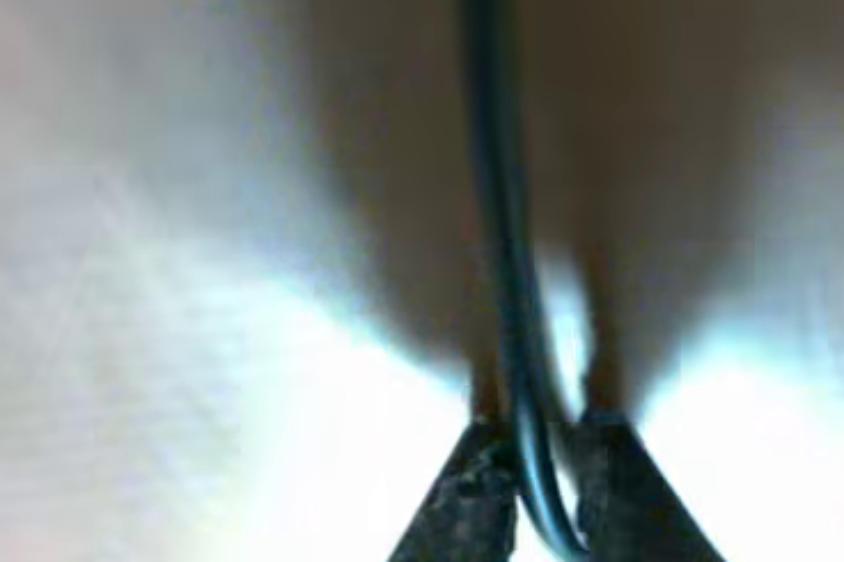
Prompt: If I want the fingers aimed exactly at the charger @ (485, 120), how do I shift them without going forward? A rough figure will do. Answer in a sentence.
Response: Relative to where the gripper currently aims, the charger @ (485, 120) lies 4 mm left and 47 mm up.

